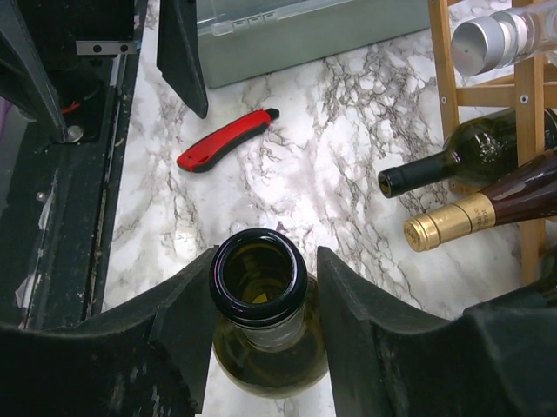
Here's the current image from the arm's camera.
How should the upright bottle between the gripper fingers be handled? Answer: Grip it gently and keep it upright
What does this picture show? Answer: Dark gripper fingers are on either side of an upright bottle on a marble-patterned surface, with a red-handled tool, a plastic box and a rack of bottles nearby.
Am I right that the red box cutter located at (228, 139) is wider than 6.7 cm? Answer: No.
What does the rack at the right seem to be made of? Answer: Light-coloured wood
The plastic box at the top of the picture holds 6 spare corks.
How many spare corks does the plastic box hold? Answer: The plastic box holds 6 spare corks.
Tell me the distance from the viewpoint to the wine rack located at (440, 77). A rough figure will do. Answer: 38 cm, roughly.
